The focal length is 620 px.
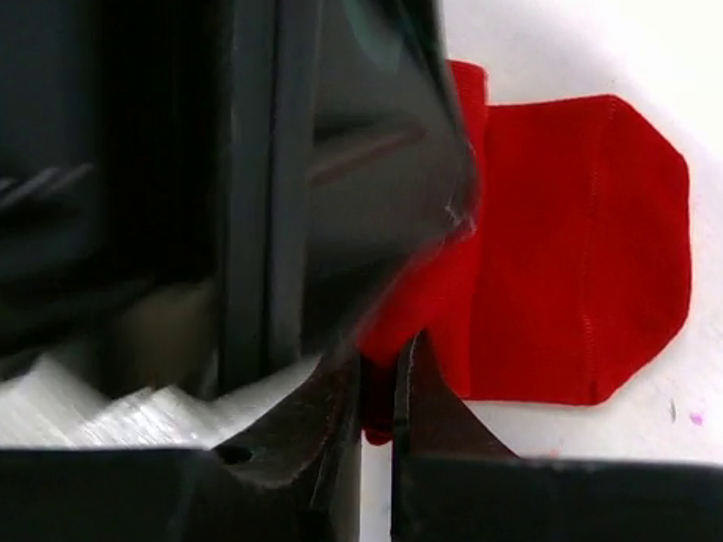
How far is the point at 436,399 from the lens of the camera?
96mm

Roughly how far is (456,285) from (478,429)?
0.229ft

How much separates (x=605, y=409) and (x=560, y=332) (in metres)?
0.027

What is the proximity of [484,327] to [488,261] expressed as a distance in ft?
0.056

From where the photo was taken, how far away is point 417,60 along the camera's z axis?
0.093m

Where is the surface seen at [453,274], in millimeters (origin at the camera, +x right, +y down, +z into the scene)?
(22, 1, 150)

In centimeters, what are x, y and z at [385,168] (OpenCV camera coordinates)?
(0.4, -1.6, 9.5)

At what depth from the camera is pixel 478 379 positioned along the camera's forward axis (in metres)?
0.158

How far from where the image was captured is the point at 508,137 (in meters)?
0.162

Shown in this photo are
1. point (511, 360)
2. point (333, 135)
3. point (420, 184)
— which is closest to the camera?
point (333, 135)

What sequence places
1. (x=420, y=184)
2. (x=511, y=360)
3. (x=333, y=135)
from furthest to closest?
(x=511, y=360), (x=420, y=184), (x=333, y=135)

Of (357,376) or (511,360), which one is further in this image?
(511,360)

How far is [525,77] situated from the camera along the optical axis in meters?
0.170

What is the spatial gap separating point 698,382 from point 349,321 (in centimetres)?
12.0

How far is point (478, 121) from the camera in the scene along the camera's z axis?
0.519 feet

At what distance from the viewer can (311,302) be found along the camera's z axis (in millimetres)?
84

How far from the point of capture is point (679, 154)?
0.525ft

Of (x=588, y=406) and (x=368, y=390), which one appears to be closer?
(x=368, y=390)

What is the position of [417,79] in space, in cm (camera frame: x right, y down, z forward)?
(0.9, -2.9, 9.4)

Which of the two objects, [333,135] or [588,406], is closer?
[333,135]

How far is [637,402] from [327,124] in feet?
0.411

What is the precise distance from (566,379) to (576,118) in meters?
0.068

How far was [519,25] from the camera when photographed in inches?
6.73
